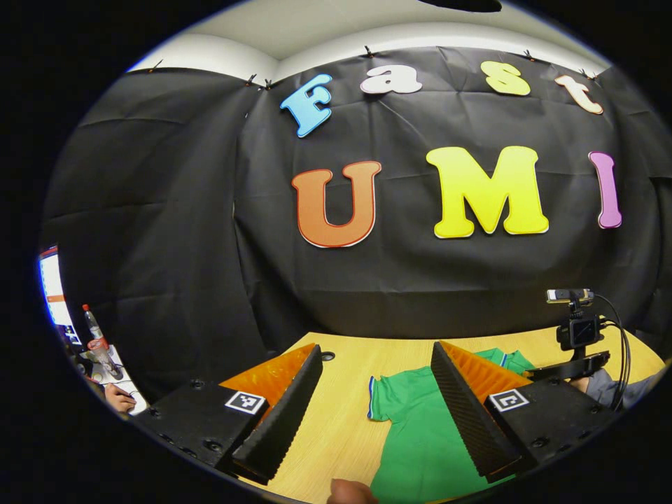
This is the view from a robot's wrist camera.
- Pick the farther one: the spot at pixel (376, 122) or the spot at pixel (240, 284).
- The spot at pixel (240, 284)
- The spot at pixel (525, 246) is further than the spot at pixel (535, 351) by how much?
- About 9.9 centimeters
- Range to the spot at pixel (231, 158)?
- About 78.8 centimeters
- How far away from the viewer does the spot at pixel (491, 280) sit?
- About 47.1 centimeters
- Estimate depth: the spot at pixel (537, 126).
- About 37.1 centimeters
